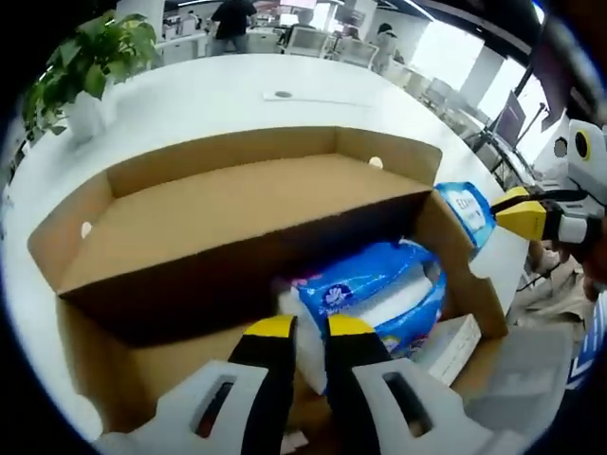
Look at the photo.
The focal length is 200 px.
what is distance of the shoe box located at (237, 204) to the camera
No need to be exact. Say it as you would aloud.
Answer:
Twelve centimetres.
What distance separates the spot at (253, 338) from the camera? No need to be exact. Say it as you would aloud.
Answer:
Eight centimetres.
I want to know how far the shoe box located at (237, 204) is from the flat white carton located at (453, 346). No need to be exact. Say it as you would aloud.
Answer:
Nineteen centimetres.
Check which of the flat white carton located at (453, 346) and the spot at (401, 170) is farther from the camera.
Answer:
The spot at (401, 170).
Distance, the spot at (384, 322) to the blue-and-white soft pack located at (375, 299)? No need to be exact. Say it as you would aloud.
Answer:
Two centimetres.
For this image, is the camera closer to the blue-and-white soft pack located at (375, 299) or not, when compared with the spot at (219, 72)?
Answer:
Yep.
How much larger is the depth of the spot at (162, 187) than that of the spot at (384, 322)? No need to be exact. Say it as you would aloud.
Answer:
Five centimetres.
